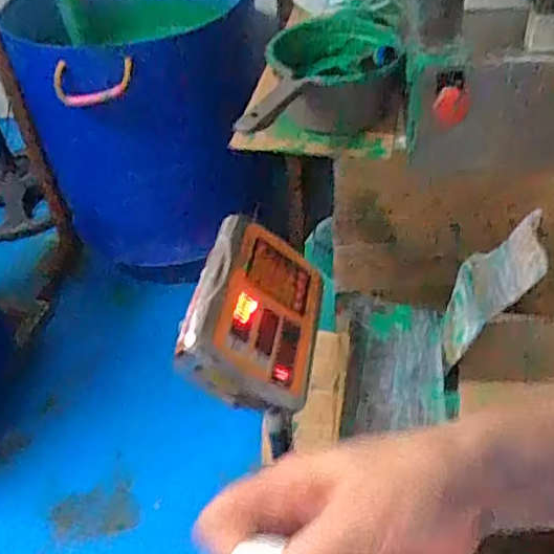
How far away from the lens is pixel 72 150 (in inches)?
57.93

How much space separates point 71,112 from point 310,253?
60.2 centimetres

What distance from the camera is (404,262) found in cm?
118.0

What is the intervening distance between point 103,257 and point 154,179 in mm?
260

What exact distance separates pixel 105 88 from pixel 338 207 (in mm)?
565

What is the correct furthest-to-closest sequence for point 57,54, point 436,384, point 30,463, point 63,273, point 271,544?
1. point 63,273
2. point 30,463
3. point 57,54
4. point 436,384
5. point 271,544

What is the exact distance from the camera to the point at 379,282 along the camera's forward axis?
1225 millimetres

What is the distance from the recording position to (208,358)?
2.308ft

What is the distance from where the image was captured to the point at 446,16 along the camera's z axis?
1.14 m

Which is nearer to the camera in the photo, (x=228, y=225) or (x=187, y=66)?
(x=228, y=225)

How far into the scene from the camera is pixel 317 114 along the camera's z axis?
0.92m

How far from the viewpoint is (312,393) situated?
1.35 metres

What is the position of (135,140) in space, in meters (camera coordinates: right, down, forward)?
(-0.318, -0.307, 1.436)

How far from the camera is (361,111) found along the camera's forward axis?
90.3cm

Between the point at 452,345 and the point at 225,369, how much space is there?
0.31 metres

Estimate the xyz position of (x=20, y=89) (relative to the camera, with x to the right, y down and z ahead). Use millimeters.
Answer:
(-566, -414, 1408)

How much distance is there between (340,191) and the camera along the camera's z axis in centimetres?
105.2

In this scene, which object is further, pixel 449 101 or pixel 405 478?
pixel 449 101

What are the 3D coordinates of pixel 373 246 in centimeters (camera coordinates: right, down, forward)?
(17.4, -5.5, 114.9)

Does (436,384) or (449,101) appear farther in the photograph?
(436,384)

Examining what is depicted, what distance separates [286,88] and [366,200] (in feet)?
0.89

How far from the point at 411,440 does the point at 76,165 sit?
4.505 ft

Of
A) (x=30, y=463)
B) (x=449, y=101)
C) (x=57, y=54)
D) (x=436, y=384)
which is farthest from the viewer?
(x=30, y=463)
